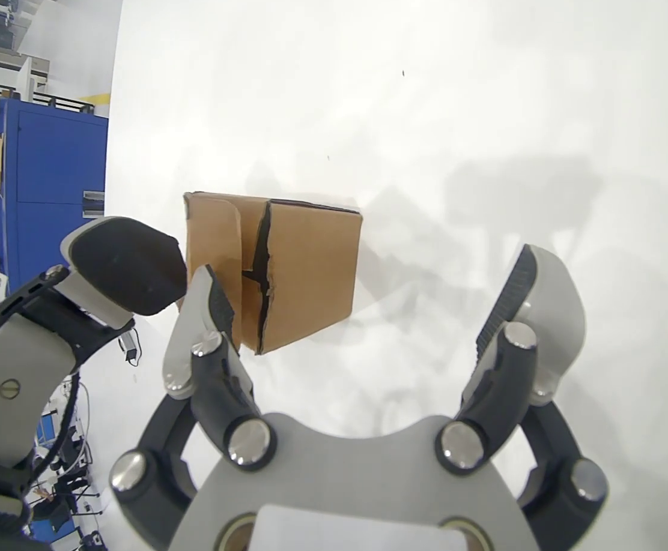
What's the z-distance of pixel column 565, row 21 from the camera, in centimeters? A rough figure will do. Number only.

12

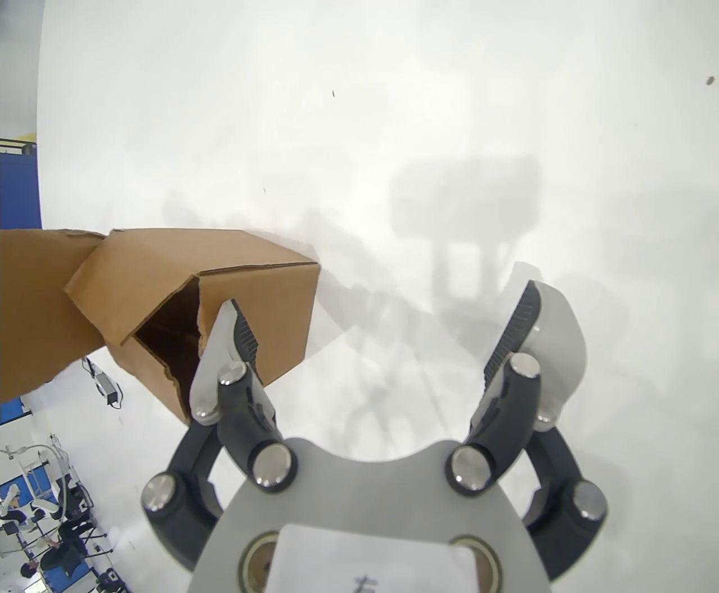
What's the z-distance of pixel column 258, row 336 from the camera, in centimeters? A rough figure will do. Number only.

14

